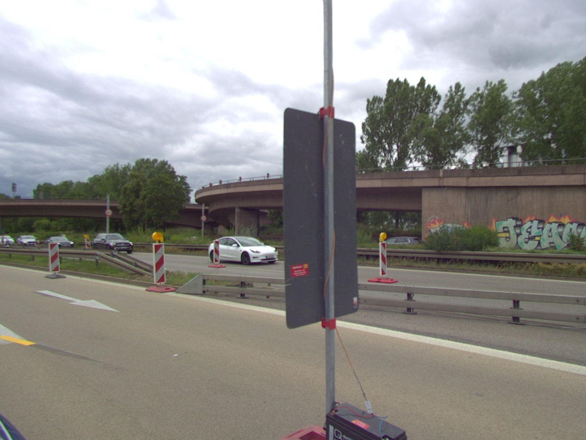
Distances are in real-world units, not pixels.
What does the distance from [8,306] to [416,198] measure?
29.3 metres

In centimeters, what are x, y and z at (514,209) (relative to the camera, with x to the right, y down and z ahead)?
(1462, -70, 2558)

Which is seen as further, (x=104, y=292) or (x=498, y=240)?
(x=498, y=240)

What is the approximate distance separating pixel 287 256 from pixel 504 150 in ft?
109

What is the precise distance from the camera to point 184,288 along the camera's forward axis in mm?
10381

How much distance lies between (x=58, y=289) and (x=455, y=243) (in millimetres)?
13922

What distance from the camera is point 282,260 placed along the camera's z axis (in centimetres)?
2282

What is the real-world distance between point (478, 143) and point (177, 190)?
175 ft

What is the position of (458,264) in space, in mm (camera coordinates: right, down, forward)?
(6636, 1748, 15723)

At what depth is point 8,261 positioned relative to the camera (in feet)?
76.2

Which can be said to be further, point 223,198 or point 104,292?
point 223,198

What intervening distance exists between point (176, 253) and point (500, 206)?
23922 millimetres

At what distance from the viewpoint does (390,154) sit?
171ft

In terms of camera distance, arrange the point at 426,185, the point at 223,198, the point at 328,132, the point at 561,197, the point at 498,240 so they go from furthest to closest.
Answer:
the point at 223,198 > the point at 426,185 > the point at 561,197 > the point at 498,240 > the point at 328,132

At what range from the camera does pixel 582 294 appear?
9.12 meters

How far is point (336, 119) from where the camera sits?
232cm

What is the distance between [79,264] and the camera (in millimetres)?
17944

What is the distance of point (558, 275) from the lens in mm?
12813

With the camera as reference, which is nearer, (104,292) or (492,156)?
(104,292)

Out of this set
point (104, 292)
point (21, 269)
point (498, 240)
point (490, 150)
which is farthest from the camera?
point (490, 150)

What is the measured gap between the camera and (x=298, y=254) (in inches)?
891

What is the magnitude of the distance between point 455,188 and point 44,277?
2502cm

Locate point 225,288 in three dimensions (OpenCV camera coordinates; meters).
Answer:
(-1.82, 1.80, 11.12)
